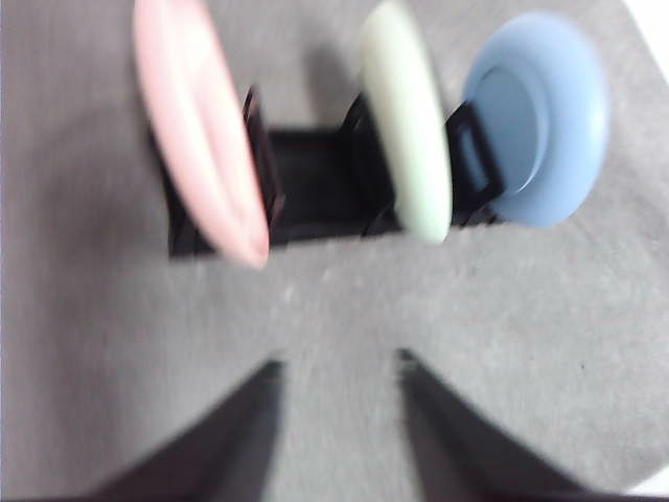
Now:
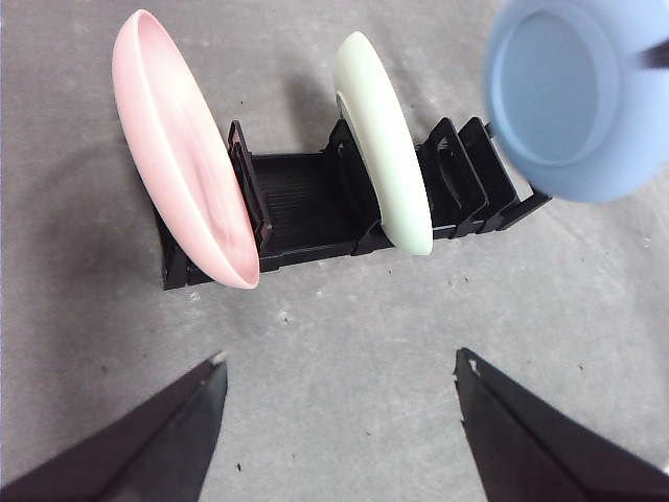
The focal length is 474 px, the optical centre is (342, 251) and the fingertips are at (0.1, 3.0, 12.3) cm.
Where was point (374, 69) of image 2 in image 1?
[403, 44]
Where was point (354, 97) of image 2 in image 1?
[382, 71]
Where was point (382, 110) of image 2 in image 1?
[410, 84]
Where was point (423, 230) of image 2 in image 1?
[441, 215]
